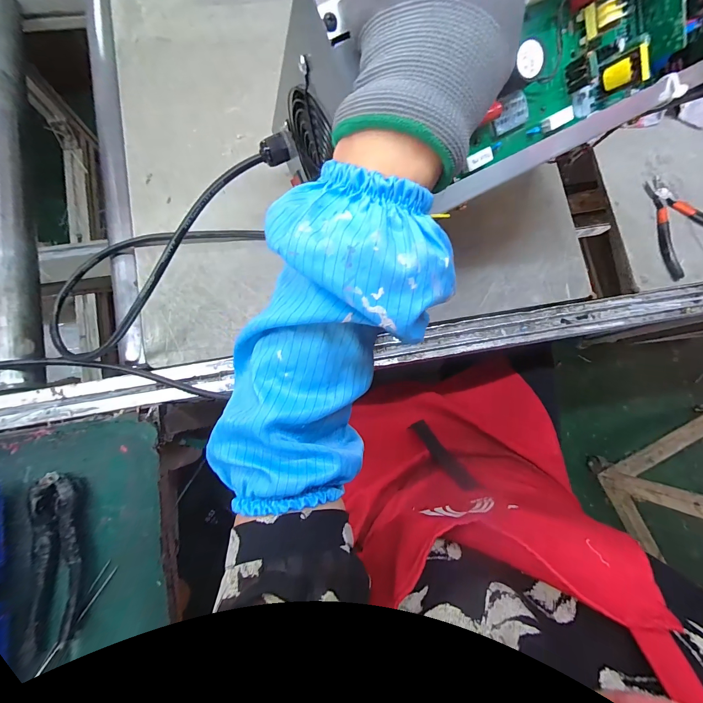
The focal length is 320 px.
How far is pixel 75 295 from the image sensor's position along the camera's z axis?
26.01 inches

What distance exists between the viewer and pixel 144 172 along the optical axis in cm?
43.4

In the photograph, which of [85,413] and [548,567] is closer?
[548,567]

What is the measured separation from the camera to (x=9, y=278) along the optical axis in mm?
416

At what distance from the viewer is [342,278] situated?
0.494 ft

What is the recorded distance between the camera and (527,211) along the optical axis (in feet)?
1.527

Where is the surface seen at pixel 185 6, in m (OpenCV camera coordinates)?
(-0.250, -0.517, 0.486)

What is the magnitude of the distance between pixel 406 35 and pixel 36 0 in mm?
768

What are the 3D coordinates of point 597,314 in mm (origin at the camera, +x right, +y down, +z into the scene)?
(351, -53, 461)

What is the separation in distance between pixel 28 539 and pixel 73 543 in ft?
0.171

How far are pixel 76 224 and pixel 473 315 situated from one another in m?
0.836

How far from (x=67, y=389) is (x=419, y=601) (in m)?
0.438

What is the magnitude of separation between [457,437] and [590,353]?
1.016 m

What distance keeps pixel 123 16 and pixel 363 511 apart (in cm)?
80.9

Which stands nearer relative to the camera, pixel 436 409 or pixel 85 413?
pixel 85 413

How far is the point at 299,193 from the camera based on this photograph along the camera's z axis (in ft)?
0.564

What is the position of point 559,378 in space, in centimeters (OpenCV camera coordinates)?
(79.5, 10.4, 123.5)

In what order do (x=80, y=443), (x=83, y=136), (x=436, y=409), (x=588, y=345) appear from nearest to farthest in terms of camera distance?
(x=80, y=443), (x=436, y=409), (x=83, y=136), (x=588, y=345)

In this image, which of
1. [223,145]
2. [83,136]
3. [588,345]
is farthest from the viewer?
[588,345]

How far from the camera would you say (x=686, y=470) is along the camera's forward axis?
1.298 metres

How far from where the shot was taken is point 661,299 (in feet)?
1.530

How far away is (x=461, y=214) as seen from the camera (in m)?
0.445
